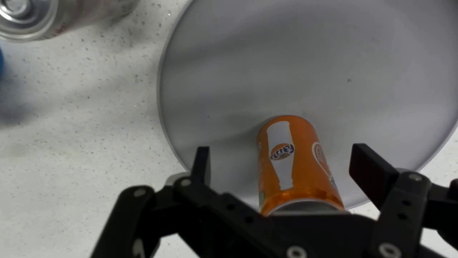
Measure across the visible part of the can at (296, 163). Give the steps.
Actual size ~ 5.2 cm
Edges: (259, 166), (326, 162)
Size in pixels = sqrt((326 - 259)**2 + (166 - 162)**2) = 67 px
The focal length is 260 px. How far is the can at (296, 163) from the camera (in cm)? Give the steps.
Distance from the camera = focal length * actual size / size in pixels = 260 * 5.2 / 67 = 20.2 cm
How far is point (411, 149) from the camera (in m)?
0.254
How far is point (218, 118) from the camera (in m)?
0.253
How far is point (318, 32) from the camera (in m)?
0.209
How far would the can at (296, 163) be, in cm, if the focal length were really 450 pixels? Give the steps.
Distance from the camera = focal length * actual size / size in pixels = 450 * 5.2 / 67 = 34.9 cm
